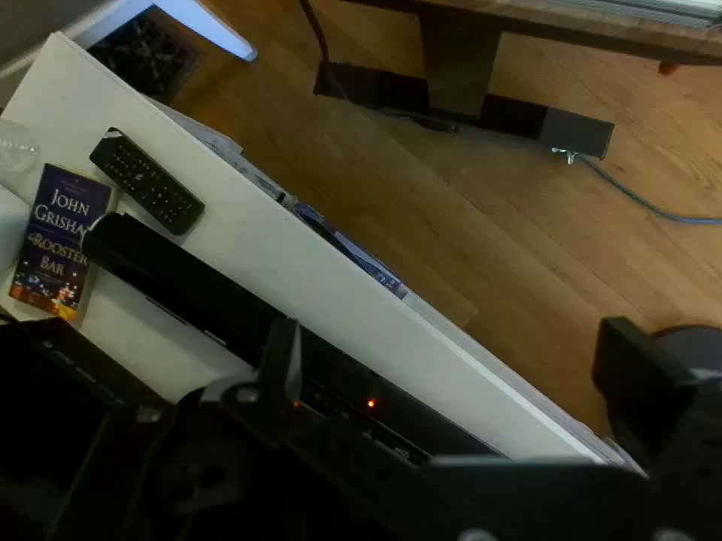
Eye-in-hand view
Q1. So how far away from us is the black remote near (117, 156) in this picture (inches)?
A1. Estimated at 28.6 inches.

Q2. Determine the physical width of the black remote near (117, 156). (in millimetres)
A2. 56 millimetres or so.

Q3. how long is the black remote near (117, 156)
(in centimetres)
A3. Best guess, 16.7 centimetres.

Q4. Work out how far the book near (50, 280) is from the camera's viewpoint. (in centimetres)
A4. Close to 75.5 centimetres.

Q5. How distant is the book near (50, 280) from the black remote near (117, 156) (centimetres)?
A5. 19.6 centimetres or so.

